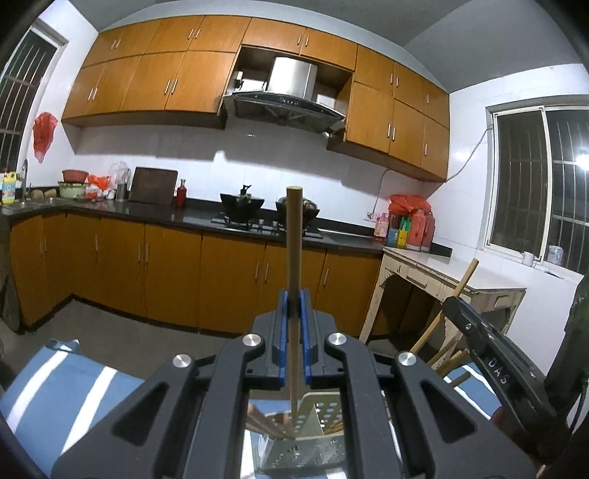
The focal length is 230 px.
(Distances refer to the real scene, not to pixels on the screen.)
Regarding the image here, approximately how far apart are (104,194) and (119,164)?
29.0 cm

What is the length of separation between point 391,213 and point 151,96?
7.411 feet

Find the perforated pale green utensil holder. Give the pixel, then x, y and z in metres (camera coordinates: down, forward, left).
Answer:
[313, 434], at (0.232, 0.195, -0.023)

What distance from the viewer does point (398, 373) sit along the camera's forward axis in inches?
2.43

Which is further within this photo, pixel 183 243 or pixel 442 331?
pixel 442 331

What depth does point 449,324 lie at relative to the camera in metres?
0.789

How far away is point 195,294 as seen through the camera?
1309 mm

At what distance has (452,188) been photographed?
5.531ft

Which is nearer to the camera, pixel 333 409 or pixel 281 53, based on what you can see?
pixel 333 409

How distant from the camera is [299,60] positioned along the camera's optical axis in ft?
4.430

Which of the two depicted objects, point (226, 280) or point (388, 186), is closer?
point (226, 280)

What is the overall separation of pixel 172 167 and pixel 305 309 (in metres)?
1.945

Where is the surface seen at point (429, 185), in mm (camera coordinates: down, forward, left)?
(-570, 1990, -1400)

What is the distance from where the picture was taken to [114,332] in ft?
3.430

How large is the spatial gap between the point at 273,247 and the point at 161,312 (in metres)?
0.894

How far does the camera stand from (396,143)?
1572 millimetres

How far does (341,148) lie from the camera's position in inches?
68.25

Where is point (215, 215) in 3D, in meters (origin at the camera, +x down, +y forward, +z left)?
(-0.184, 1.592, 0.581)

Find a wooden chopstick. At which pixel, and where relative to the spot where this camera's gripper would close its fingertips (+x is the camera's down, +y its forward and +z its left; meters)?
(294, 235), offset (-0.037, -0.037, -0.001)
